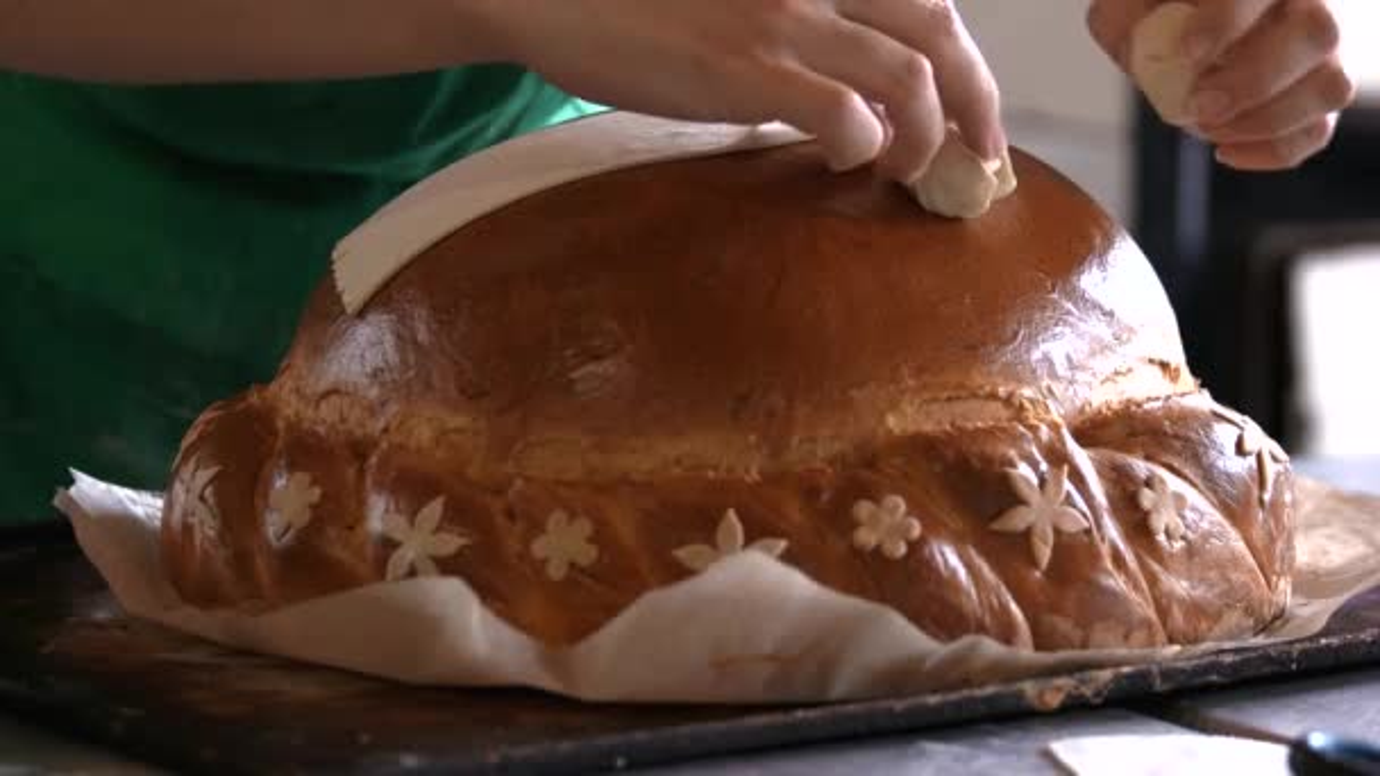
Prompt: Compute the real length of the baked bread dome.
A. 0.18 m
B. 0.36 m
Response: B

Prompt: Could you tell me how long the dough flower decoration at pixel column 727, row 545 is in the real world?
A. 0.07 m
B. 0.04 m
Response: B

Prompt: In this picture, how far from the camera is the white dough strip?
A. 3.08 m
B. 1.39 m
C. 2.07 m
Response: B

